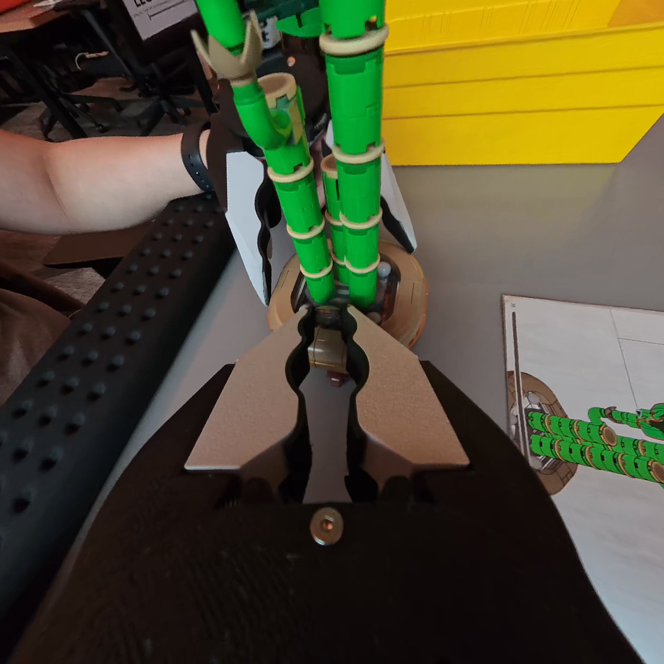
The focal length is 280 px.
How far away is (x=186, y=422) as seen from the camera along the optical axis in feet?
0.24

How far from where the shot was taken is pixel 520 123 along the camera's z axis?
0.26 meters

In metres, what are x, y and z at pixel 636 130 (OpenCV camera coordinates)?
(0.273, -0.181, 0.250)

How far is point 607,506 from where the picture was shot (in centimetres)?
14.1

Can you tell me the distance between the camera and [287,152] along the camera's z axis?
94mm

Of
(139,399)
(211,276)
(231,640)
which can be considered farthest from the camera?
(211,276)

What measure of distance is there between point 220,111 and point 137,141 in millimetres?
172

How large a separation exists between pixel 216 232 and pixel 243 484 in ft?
0.84

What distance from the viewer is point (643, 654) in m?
0.12

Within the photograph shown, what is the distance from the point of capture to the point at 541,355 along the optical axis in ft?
0.62

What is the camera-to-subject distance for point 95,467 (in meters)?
0.17

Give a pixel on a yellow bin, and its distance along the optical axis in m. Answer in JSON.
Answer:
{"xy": [503, 90], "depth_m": 0.241}

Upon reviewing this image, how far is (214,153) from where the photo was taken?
185mm

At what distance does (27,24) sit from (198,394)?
2.48 meters

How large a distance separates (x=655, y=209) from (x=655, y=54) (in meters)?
0.11

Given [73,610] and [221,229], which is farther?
[221,229]

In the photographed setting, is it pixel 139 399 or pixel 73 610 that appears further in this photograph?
pixel 139 399

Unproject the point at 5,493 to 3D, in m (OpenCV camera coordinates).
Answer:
(-0.191, 0.094, 0.162)
